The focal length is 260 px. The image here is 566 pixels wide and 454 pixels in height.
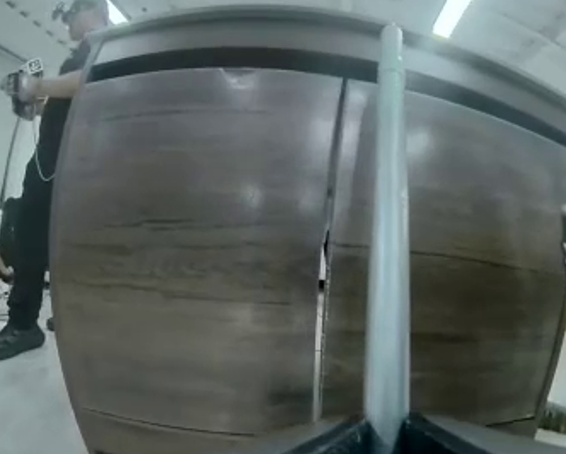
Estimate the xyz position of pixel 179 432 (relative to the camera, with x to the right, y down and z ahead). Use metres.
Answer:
(-0.168, 0.269, 0.304)

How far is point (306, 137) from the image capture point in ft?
0.998

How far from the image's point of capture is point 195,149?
0.322 metres

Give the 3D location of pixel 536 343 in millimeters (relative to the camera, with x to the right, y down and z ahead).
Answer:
(357, 159, 222)

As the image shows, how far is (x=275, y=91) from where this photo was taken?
31.4cm

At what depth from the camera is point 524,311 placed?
0.768 feet

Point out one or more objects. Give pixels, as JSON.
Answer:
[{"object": "pole", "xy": [384, 224]}]

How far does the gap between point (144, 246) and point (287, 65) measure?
0.272 m

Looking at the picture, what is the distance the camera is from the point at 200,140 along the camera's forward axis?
32.2cm

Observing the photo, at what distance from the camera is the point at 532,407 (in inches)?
8.18

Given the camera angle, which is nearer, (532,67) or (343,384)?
(343,384)

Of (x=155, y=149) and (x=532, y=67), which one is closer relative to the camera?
(x=155, y=149)

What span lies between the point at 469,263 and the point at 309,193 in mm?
216

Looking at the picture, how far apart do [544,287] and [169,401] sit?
558 mm

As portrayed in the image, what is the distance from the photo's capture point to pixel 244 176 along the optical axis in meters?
0.311

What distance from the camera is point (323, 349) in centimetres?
28.4

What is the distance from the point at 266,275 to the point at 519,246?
33.3cm
